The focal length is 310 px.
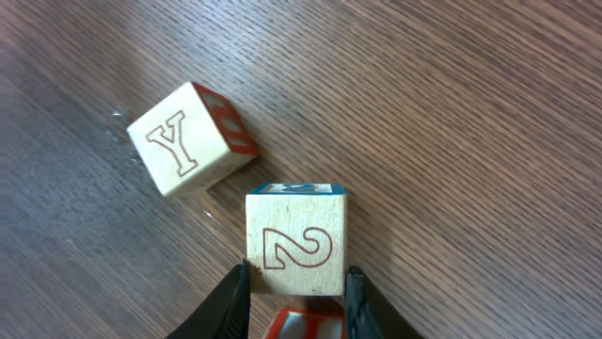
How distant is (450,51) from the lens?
114 mm

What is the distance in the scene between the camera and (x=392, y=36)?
11.8 centimetres

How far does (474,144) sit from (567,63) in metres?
0.041

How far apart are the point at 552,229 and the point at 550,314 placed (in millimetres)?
31

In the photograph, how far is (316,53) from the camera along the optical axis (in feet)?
0.406

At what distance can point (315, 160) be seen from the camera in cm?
12.5

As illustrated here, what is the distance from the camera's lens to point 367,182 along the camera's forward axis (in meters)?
0.121

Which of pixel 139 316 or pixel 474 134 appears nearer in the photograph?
pixel 474 134

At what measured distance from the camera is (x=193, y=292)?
137 millimetres

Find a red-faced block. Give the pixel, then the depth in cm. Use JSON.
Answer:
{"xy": [300, 324], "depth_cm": 11.9}

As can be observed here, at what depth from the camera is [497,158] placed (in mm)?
111

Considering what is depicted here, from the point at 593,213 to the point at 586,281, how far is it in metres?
0.024

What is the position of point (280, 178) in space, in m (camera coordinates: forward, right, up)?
(0.128, -0.007, -0.004)

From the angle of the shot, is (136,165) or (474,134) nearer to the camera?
(474,134)

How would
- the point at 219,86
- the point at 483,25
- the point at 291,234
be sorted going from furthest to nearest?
the point at 219,86 → the point at 483,25 → the point at 291,234

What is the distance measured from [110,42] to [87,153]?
54mm

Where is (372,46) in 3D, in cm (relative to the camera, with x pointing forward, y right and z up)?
(11.9, 2.9, 4.8)

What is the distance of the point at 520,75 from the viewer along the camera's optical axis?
0.109 meters
